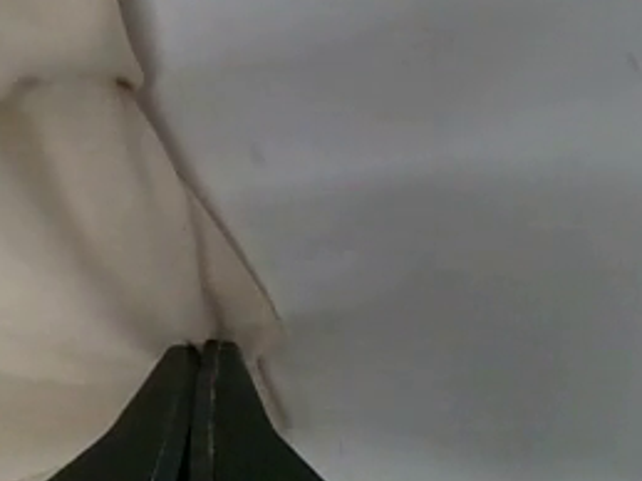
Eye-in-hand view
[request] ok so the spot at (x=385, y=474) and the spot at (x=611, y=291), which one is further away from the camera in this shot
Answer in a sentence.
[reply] Depth comparison of the spot at (x=385, y=474) and the spot at (x=611, y=291): the farther is the spot at (x=385, y=474).
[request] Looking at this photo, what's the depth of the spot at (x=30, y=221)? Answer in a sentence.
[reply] The spot at (x=30, y=221) lies at roughly 152 millimetres from the camera.
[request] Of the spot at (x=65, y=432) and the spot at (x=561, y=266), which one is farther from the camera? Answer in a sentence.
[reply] Between the spot at (x=561, y=266) and the spot at (x=65, y=432), the greater distance from the camera belongs to the spot at (x=65, y=432).
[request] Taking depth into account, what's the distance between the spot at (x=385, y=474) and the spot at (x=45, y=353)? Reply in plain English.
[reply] Straight-line distance, the spot at (x=385, y=474) to the spot at (x=45, y=353): 60 millimetres.
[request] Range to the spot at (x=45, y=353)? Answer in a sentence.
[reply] Along the camera's viewing axis, the spot at (x=45, y=353) is 164 millimetres out.
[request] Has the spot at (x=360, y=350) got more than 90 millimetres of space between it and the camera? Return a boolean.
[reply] true
